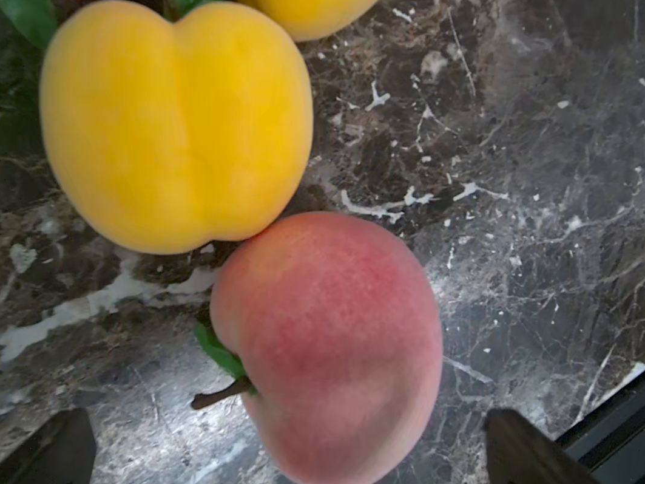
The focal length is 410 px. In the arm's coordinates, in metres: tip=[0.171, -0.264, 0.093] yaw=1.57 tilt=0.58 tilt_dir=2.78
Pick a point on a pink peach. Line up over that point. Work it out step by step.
Pink peach: at (328, 351)
Spot straight below the gripper: (272, 399)
Offset right in the image ≈ 0.014 m
Offset up in the image ≈ 0.013 m
Image right, in the arm's axes = (cos(yaw), sin(yaw)) = (cos(1.57), sin(1.57)) = (0.001, 1.000)
Image up, in the arm's axes = (-sin(yaw), cos(yaw)) = (-1.000, 0.001)
Move = offset right × image right + offset up × image up = 0.014 × (0.001, 1.000) + 0.013 × (-1.000, 0.001) = (-0.013, 0.014) m
New position = tip + move = (0.171, -0.264) + (-0.013, 0.014) = (0.158, -0.250) m
Length of the move = √((-0.013)² + 0.014²) = 0.019 m
Already lined up (within 0.02 m)? 0.019 < 0.02, so yes
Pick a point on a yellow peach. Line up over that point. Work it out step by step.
Yellow peach: at (173, 124)
Spot straight below the gripper: (272, 399)
Offset right in the image ≈ -0.026 m
Offset up in the image ≈ 0.068 m
Image right, in the arm's axes = (cos(yaw), sin(yaw)) = (cos(1.57), sin(1.57)) = (0.001, 1.000)
Image up, in the arm's axes = (-sin(yaw), cos(yaw)) = (-1.000, 0.001)
Move = offset right × image right + offset up × image up = -0.026 × (0.001, 1.000) + 0.068 × (-1.000, 0.001) = (-0.068, -0.026) m
New position = tip + move = (0.171, -0.264) + (-0.068, -0.026) = (0.103, -0.290) m
Length of the move = √((-0.068)² + (-0.026)²) = 0.073 m
Already lined up (within 0.02 m)? 0.073 ≥ 0.02, so no
